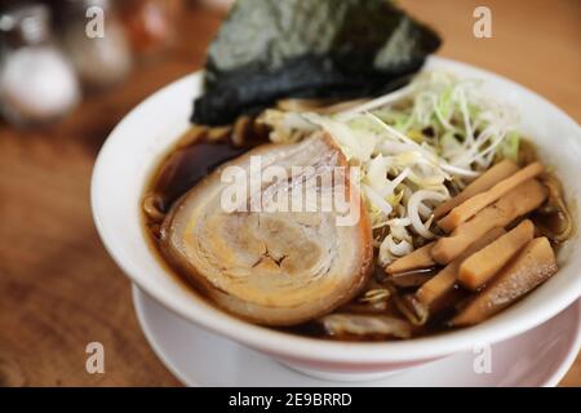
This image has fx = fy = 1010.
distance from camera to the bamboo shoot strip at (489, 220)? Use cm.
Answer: 41.1 centimetres
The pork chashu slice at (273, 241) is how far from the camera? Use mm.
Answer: 401 millimetres
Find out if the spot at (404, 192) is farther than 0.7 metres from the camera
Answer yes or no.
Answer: no
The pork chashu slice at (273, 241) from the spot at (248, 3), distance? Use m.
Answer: 0.171 metres
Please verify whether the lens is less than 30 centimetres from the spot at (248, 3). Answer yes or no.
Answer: no
